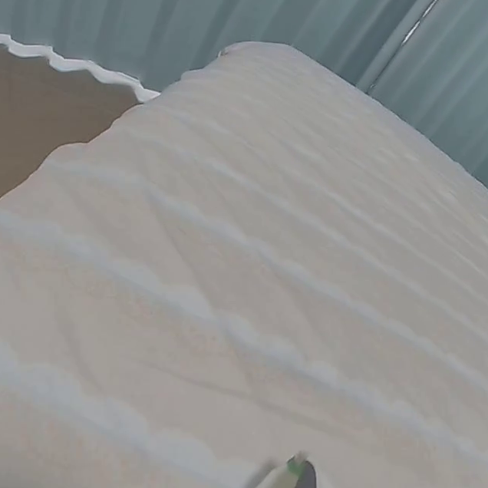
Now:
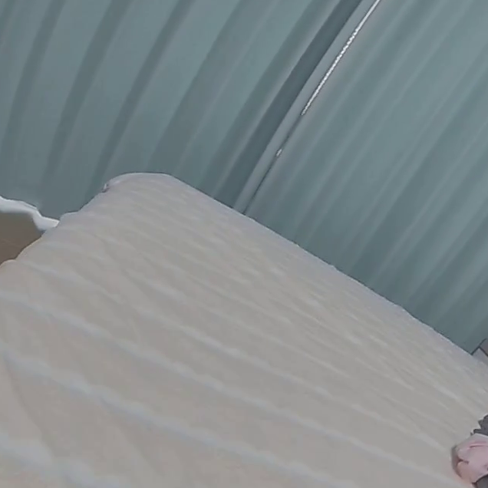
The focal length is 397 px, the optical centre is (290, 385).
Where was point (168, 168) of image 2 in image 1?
[286, 40]
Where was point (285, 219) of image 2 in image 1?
[408, 108]
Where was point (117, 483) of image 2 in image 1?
[283, 346]
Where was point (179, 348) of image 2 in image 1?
[331, 215]
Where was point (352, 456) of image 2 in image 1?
out of view
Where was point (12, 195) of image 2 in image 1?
[114, 67]
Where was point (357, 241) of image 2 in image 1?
[482, 142]
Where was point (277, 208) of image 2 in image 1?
[400, 95]
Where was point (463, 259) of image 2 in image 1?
out of view
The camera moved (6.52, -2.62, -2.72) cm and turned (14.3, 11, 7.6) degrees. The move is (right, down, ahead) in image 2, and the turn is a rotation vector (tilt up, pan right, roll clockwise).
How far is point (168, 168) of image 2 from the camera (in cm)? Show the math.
In image 1: (286, 40)
Lens distortion: too large to triangulate
Depth ≈ 126.4 cm
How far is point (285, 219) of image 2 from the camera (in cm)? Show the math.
In image 1: (408, 108)
Lens distortion: too large to triangulate
Depth ≈ 140.3 cm
